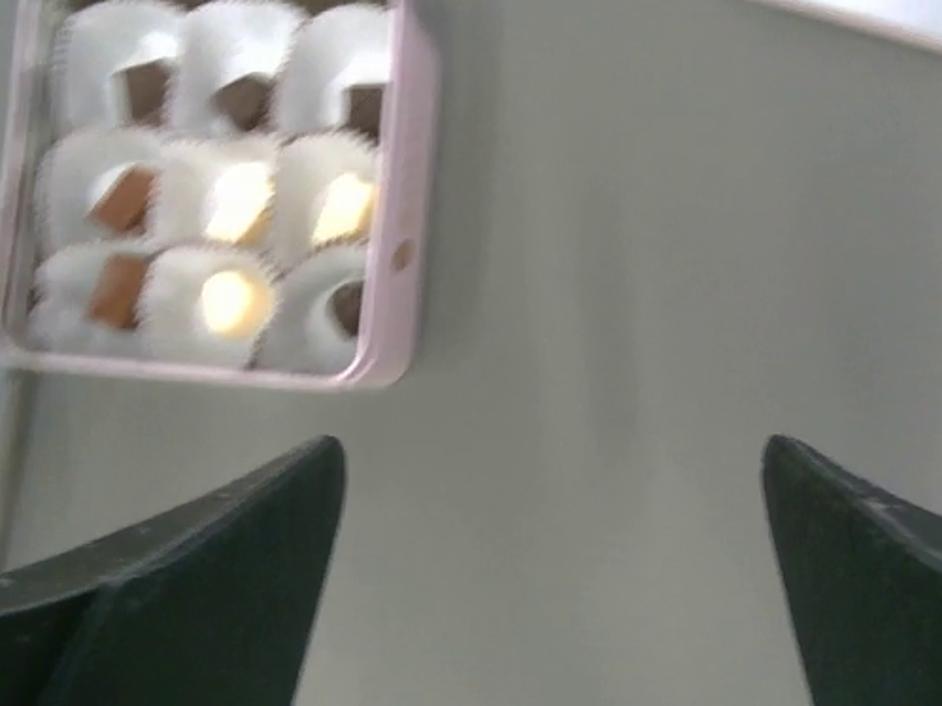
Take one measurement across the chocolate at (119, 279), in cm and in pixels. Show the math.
True span ~ 3.5 cm
Edges: (110, 325), (124, 255)
Apparent span = sqrt((124 - 110)**2 + (325 - 255)**2) = 71 px
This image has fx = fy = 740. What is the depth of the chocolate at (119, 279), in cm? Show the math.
Depth = focal length * true span / apparent span = 740 * 3.5 / 71 = 36.5 cm
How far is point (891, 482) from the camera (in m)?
0.323
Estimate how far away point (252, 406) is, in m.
0.367
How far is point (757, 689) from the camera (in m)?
0.325
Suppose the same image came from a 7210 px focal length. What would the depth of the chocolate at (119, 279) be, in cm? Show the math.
Depth = focal length * true span / apparent span = 7210 * 3.5 / 71 = 355.4 cm
